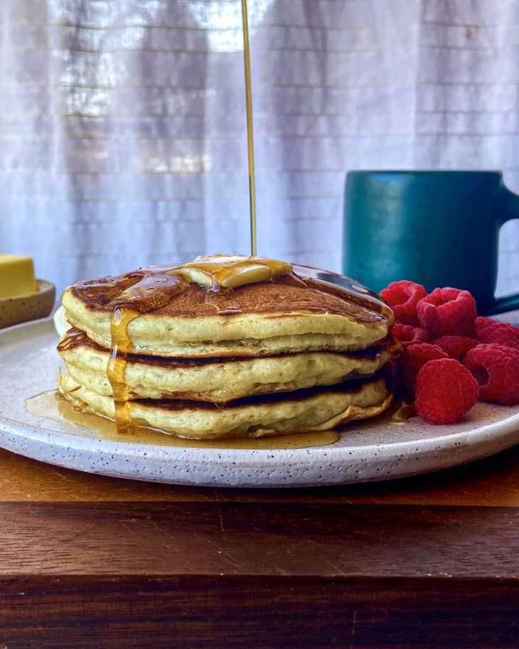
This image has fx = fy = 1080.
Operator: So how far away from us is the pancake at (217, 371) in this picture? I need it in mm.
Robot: 362 mm, roughly.
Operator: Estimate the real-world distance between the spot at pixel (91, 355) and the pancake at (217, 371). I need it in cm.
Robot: About 5.2 cm.
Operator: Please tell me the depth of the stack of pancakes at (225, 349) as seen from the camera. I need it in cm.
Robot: Around 36.4 cm.
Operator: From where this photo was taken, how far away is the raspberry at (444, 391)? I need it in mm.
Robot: About 371 mm from the camera.
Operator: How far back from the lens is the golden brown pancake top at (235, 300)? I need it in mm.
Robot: Depth: 377 mm.
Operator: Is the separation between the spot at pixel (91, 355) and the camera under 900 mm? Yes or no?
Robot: Yes.
